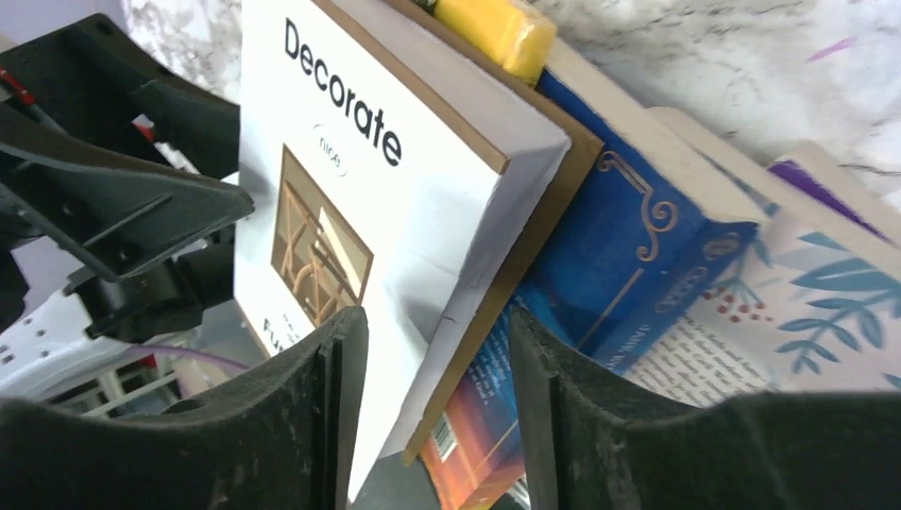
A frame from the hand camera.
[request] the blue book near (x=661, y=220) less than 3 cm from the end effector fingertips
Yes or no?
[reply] no
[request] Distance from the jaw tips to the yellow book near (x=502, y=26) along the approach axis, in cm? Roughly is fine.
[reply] 7
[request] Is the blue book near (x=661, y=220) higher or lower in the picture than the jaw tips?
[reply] higher
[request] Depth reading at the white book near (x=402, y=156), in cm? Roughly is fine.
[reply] 14
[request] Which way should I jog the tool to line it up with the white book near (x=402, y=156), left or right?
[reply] left
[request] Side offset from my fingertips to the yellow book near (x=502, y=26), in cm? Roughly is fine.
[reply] 2 to the right
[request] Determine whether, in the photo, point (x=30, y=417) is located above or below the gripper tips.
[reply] below
